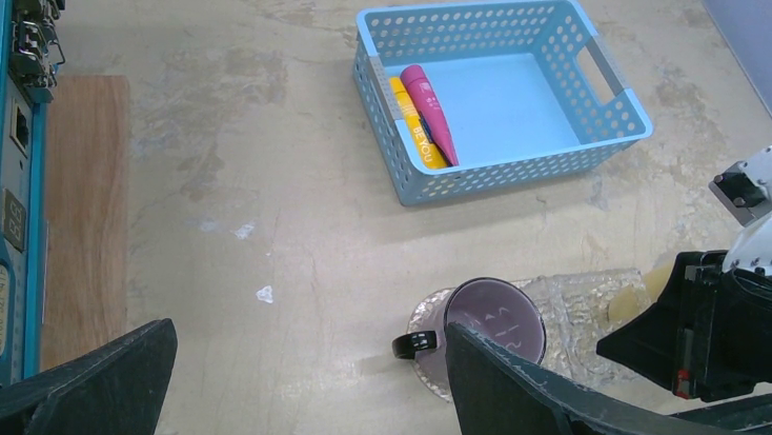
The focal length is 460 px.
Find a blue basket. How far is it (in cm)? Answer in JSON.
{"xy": [537, 131], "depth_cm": 57.5}
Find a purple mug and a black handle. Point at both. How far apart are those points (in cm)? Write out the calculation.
Purple mug: pixel (488, 305), depth ≈ 40.5 cm
Black handle: pixel (420, 341), depth ≈ 36.7 cm
Offset across the image ≈ 7.3 cm
Depth offset = 40.5 - 36.7 = 3.8 cm
Distance = √(offset across the image² + depth offset²) = √(7.3² + 3.8²) = 8.2 cm
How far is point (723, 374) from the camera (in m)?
0.298
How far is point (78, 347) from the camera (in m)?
0.386
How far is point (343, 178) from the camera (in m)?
0.504
